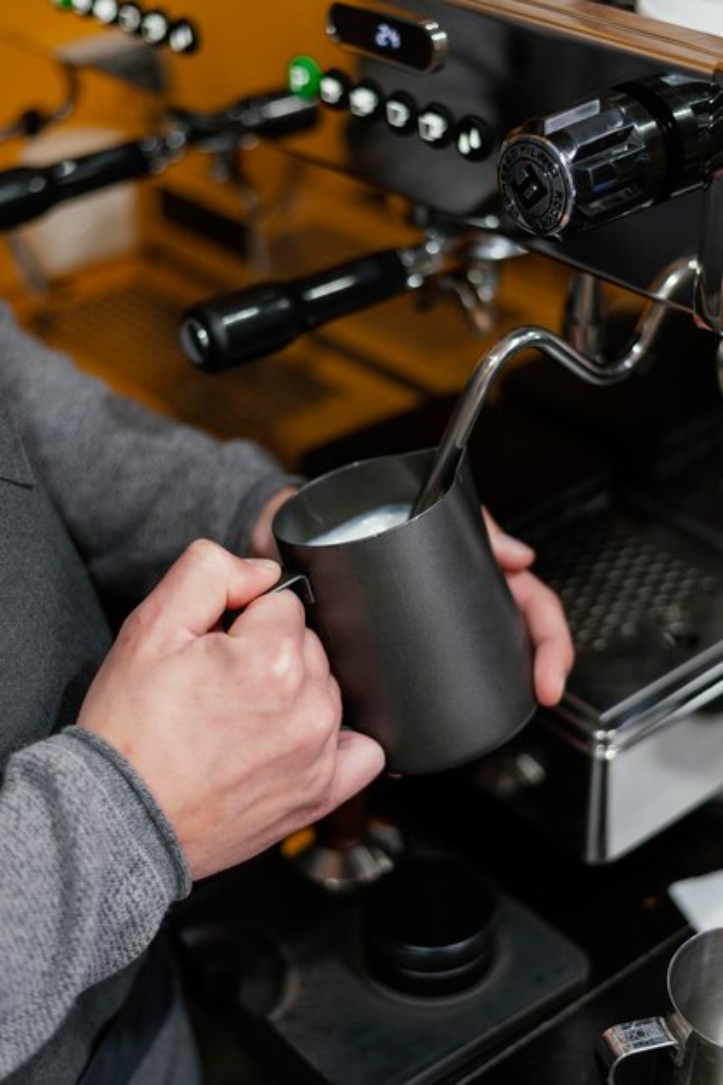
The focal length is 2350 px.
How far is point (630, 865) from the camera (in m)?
1.238
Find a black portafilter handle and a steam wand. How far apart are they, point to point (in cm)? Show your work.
Black portafilter handle: at (286, 309), depth ≈ 111.7 cm
Steam wand: at (559, 354), depth ≈ 103.1 cm
Gap across the image ≈ 12.5 cm
Depth gap = 111.7 - 103.1 = 8.6 cm
Distance = sqrt(gap across the image^2 + depth gap^2) = sqrt(12.5^2 + 8.6^2) = 15.2 cm
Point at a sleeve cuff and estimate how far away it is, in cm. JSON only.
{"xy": [136, 808], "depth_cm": 94.3}
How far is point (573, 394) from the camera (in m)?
1.377
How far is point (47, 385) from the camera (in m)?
1.261
